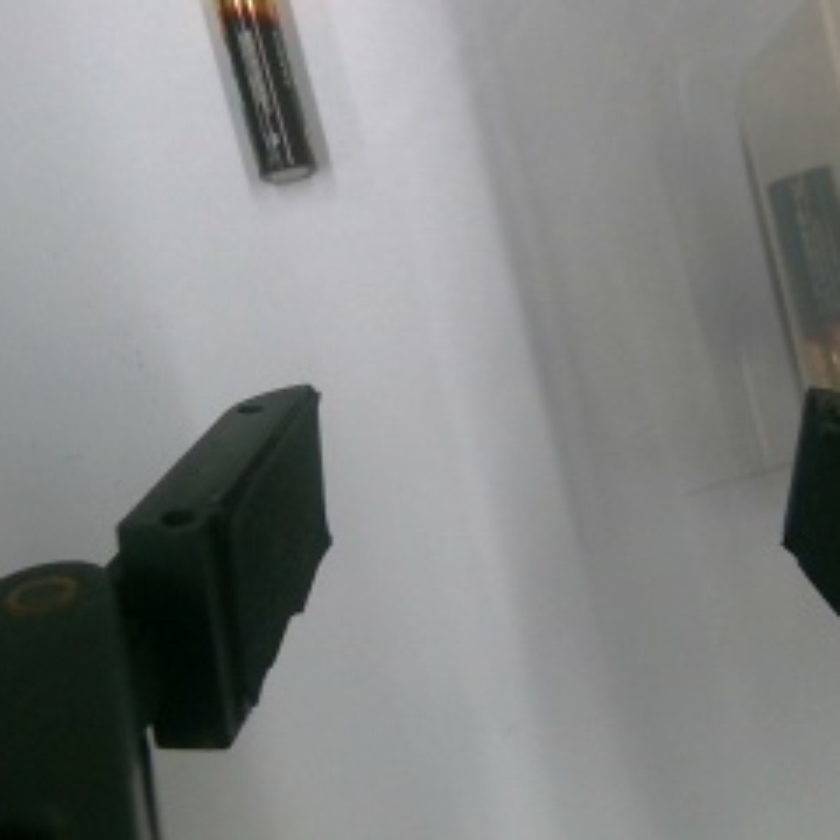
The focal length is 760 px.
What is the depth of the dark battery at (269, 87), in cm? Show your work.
Real size ≈ 1.3 cm
Opposite edges: (241, 94), (296, 81)
Size in the image = sqrt((296 - 241)^2 + (94 - 81)^2) = 57 px
Distance = focal length * real size / size in the image = 760 * 1.3 / 57 = 17.3 cm
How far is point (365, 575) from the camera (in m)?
0.200
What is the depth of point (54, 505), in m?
0.192
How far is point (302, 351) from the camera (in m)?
0.194
